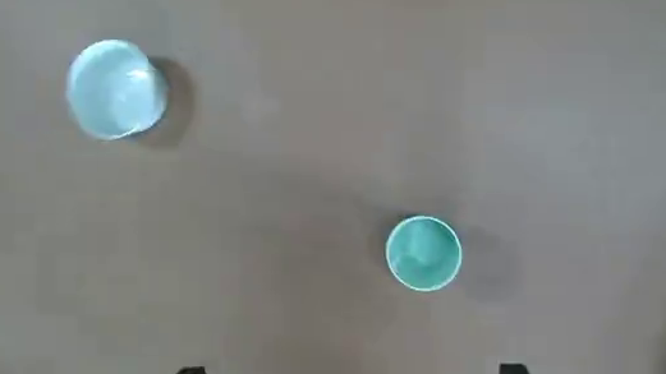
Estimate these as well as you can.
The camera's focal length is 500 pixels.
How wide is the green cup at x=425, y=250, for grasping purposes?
8.5 centimetres.
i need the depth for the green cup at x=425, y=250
57.3 centimetres.
